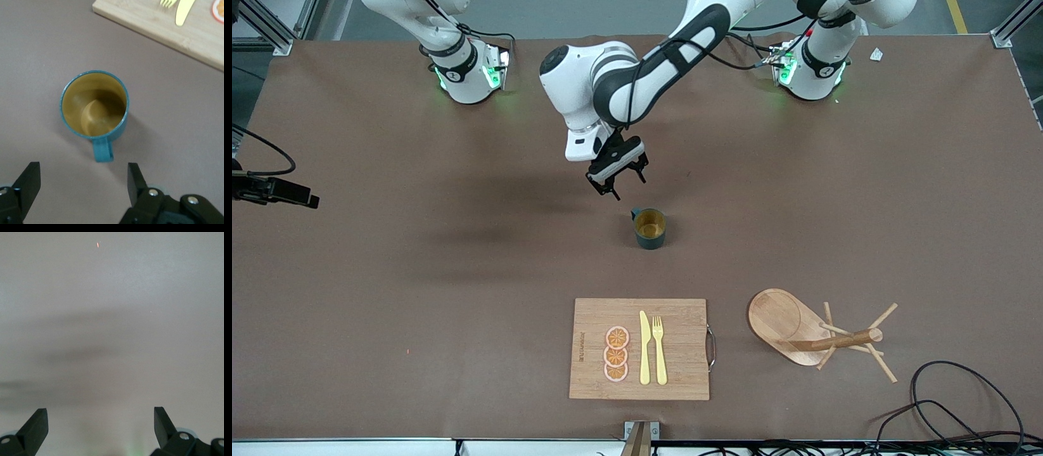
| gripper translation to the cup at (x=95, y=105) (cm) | right by 1; up by 4; forward by 17 |
